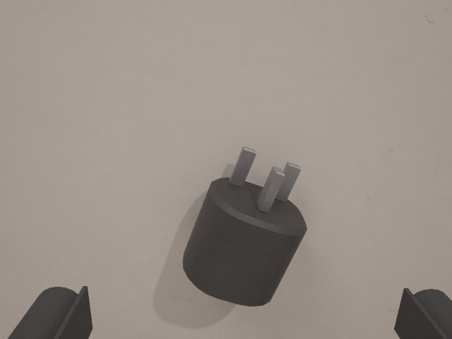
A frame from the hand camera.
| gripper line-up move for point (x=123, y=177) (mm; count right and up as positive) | (-54, 10) |
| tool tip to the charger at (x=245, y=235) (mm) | 38 |
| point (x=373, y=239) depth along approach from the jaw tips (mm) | 81 |
